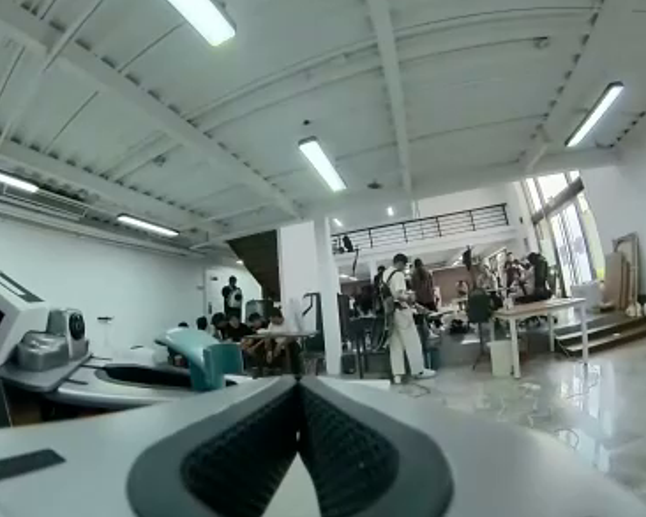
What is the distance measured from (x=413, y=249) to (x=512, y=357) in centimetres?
362.3

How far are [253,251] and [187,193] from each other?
1.805 meters

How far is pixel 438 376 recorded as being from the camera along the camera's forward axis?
3.302 meters

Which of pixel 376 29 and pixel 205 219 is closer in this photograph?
pixel 376 29

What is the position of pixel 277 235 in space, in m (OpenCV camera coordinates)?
(-0.825, -0.419, 4.837)

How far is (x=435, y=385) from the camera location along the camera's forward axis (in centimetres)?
297.7

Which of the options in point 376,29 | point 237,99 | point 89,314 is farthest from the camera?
point 89,314

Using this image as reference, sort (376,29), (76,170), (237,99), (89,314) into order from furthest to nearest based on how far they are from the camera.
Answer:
1. (89,314)
2. (76,170)
3. (237,99)
4. (376,29)

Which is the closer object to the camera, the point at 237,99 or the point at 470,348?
the point at 237,99

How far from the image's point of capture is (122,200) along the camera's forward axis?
3118 millimetres

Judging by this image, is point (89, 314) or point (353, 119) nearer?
point (353, 119)

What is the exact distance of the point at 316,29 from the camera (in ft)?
4.947

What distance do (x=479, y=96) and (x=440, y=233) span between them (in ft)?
13.721

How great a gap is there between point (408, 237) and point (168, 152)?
5.231 m

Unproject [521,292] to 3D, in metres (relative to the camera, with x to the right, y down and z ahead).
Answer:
(3.422, 0.607, 4.089)

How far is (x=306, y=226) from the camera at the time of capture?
4961 millimetres

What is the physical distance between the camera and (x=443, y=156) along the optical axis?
11.304 feet

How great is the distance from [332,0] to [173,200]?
11.675 ft

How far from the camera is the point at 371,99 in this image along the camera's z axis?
229.9cm

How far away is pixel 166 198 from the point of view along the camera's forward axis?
3678 millimetres

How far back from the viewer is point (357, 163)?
11.308 feet

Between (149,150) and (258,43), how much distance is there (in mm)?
1816

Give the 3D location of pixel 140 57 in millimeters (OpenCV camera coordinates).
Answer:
(-1343, -1500, 1413)
